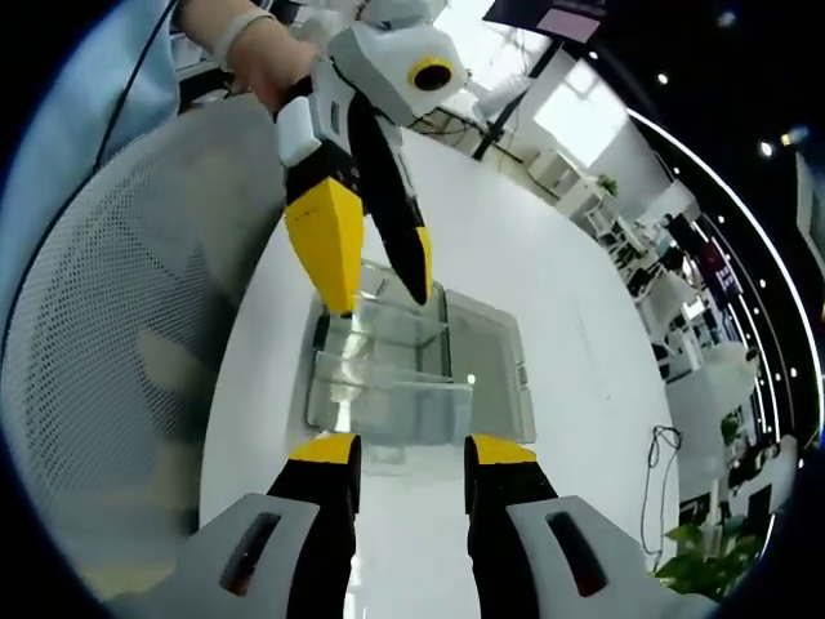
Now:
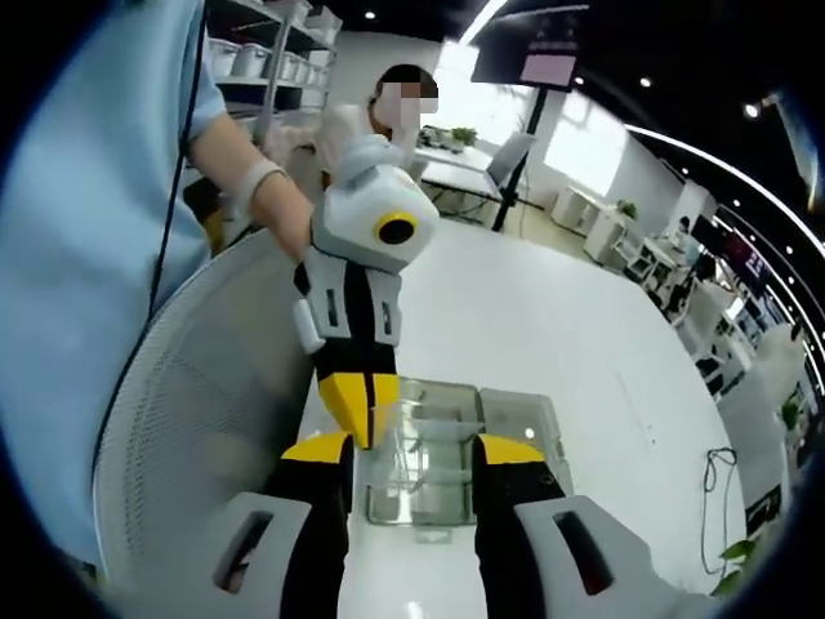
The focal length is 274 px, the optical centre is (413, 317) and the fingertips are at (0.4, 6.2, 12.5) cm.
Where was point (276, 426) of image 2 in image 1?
[211, 326]
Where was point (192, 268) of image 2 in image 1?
[154, 123]
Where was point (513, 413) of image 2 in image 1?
[477, 325]
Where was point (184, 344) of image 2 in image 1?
[128, 201]
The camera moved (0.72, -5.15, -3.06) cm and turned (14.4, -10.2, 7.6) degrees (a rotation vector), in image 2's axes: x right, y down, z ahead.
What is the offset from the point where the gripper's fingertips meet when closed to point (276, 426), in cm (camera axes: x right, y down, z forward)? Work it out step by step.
Same point in image 1: (211, 326)
Lens distortion: too large to triangulate
Depth ≈ 27.2 cm
Right of the camera ≈ -15.9 cm
Down from the camera ≈ 12.7 cm
From the fingertips = (right, down, depth) − fingertips = (-15.9, 12.7, 27.2) − (0.4, 6.2, 12.5) = (-16.3, 6.5, 14.7) cm
Would the fingertips close on that exact spot? no
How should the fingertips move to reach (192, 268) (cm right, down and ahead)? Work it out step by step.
Same point in image 1: (154, 123)
Lens distortion: too large to triangulate
Depth ≈ 20.4 cm
Right of the camera ≈ -22.0 cm
Down from the camera ≈ -4.8 cm
From the fingertips = (right, down, depth) − fingertips = (-22.0, -4.8, 20.4) − (0.4, 6.2, 12.5) = (-22.4, -11.0, 7.9) cm
Would the fingertips close on that exact spot? no
